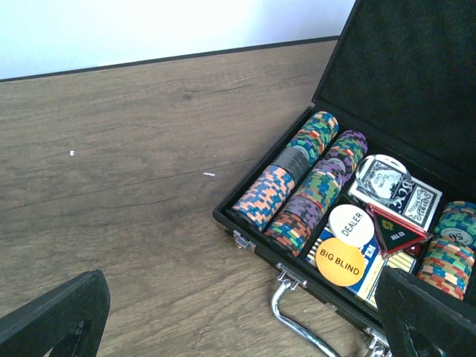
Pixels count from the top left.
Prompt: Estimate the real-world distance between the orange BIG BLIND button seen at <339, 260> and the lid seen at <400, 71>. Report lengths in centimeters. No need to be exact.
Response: 22

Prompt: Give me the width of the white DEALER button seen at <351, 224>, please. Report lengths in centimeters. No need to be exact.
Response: 5

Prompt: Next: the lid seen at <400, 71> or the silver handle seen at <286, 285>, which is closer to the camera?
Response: silver handle

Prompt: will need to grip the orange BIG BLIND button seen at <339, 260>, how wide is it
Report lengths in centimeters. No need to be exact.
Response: 5

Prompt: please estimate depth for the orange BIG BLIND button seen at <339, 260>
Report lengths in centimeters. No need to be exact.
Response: 28

